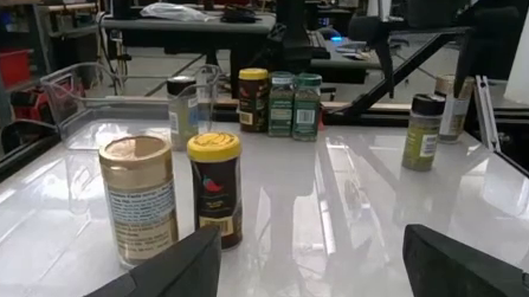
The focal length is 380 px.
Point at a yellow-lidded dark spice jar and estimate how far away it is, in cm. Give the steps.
Pixel: (213, 147)
Edge pixels: (194, 191), (240, 190)
Size in pixels = √((240 - 194)² + (191 - 190)²) = 46 px
Actual size ≈ 4.2 cm
Depth = focal length × actual size / size in pixels = 380 × 4.2 / 46 = 34.7 cm
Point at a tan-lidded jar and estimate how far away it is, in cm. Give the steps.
Pixel: (135, 157)
Edge pixels: (109, 205), (173, 194)
Size in pixels = √((173 - 109)² + (205 - 194)²) = 65 px
Actual size ≈ 5.3 cm
Depth = focal length × actual size / size in pixels = 380 × 5.3 / 65 = 31.0 cm
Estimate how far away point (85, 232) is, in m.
0.403
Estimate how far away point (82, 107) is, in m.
0.687
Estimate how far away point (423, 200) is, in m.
0.488
